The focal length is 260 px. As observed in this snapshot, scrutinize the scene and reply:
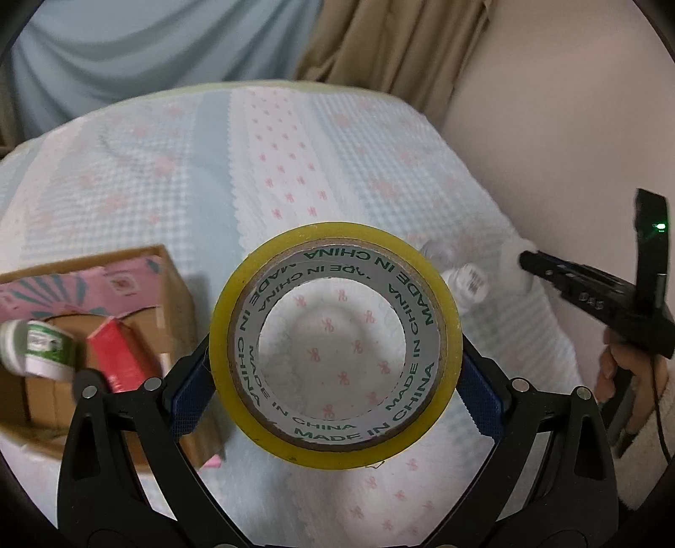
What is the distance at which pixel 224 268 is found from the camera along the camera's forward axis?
265 millimetres

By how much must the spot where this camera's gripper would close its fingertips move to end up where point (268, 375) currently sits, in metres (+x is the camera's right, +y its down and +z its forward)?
(-0.064, 0.069, 0.090)

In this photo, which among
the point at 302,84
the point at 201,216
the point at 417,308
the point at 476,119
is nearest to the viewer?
the point at 417,308

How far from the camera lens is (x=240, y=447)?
6.94 inches

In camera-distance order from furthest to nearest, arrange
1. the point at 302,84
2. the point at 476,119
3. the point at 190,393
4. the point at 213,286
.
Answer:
the point at 476,119, the point at 302,84, the point at 213,286, the point at 190,393

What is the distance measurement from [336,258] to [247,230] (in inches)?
8.91

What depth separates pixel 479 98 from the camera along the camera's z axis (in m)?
0.593

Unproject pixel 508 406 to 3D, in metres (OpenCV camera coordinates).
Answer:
(0.054, 0.044, 0.059)

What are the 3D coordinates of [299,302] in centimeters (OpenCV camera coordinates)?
(-3.8, 3.9, 26.5)

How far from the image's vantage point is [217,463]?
0.160 meters

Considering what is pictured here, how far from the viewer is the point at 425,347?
0.301 ft

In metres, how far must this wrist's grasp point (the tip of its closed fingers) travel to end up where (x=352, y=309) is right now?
0.144

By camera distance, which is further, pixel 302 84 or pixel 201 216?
pixel 302 84

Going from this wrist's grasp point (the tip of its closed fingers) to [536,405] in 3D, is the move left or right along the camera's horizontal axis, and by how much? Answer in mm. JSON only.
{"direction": "right", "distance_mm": 62}

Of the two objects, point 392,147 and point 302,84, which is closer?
point 392,147

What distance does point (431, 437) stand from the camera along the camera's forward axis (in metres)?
0.210

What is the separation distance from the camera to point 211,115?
0.411m

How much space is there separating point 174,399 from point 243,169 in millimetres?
350

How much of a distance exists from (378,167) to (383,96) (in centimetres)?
36.8

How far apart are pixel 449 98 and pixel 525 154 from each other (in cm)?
34.6

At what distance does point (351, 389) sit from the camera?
229mm

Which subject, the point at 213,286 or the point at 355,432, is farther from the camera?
the point at 213,286

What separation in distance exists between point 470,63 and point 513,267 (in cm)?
80.3

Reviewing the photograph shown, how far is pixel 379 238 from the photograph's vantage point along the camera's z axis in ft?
0.321

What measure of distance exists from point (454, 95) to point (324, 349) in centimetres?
90.4

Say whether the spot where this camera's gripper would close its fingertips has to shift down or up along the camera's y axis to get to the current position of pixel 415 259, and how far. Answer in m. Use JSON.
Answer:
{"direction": "up", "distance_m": 0.037}

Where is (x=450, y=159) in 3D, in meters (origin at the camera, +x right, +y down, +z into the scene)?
(0.250, -0.232, 0.496)
